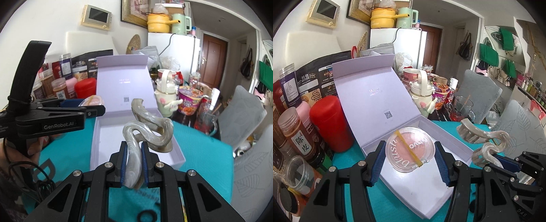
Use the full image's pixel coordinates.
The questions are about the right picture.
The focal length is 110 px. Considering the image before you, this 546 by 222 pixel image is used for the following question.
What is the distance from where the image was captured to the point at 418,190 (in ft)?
0.67

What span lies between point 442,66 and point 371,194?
3.63m

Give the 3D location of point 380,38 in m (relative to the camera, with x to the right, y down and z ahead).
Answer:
(-0.248, -0.671, 0.707)

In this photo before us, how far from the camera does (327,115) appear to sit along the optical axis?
0.622ft

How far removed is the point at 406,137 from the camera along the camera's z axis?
0.12 m

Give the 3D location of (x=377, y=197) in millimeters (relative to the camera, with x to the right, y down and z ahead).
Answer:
(-74, 190, 182)

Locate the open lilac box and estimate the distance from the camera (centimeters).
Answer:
(445, 135), 30.7 centimeters

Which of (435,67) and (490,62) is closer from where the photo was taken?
(490,62)

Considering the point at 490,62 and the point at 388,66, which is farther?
the point at 490,62

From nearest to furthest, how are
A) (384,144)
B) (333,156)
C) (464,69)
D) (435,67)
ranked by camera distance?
(384,144)
(333,156)
(464,69)
(435,67)

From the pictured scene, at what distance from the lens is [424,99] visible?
358mm

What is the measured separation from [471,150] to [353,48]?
90.7cm

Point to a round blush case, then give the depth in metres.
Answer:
(410, 150), 0.107 metres

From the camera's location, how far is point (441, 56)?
3020mm

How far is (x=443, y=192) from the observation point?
0.659 feet

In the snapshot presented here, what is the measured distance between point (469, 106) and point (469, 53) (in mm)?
1856

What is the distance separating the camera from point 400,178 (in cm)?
23.0

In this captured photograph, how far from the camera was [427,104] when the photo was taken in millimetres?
366

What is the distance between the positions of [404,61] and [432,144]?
0.64m
